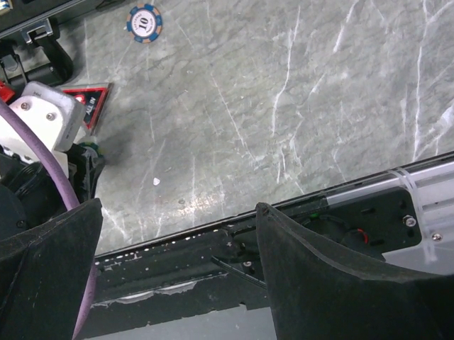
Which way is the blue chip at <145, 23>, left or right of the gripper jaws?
The answer is left.
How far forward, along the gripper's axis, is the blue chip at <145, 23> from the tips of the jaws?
25.7 centimeters ahead.
